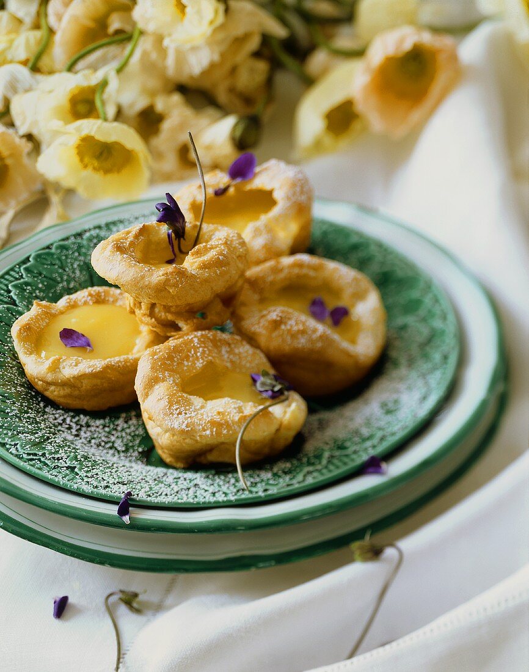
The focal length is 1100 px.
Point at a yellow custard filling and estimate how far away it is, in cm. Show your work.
Pixel: (95, 327)
Edge pixels: (39, 338), (138, 327)
Span in pixels = √((138 − 39)² + (338 − 327)²) = 100 px
True span ≈ 4.3 cm
Depth = focal length × true span ÷ span in pixels = 1100 × 4.3 ÷ 100 = 47.3 cm
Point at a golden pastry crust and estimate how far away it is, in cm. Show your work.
Pixel: (214, 417)
Edge pixels: (138, 370), (290, 441)
Span in pixels = √((290 − 138)² + (441 − 370)²) = 168 px
True span ≈ 7.0 cm
Depth = focal length × true span ÷ span in pixels = 1100 × 7.0 ÷ 168 = 45.8 cm
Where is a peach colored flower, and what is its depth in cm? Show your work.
Pixel: (404, 78)
Edge pixels: (368, 122), (440, 35)
Span in pixels = √((440 − 368)² + (122 − 35)²) = 113 px
True span ≈ 6.8 cm
Depth = focal length × true span ÷ span in pixels = 1100 × 6.8 ÷ 113 = 66.2 cm
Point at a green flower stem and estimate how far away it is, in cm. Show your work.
Pixel: (380, 597)
Edge pixels: (352, 657), (400, 548)
Span in pixels = √((400 − 352)² + (657 − 548)²) = 119 px
True span ≈ 4.9 cm
Depth = focal length × true span ÷ span in pixels = 1100 × 4.9 ÷ 119 = 45.3 cm
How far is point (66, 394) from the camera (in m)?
0.457
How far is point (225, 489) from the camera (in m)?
0.451
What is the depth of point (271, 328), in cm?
50.9
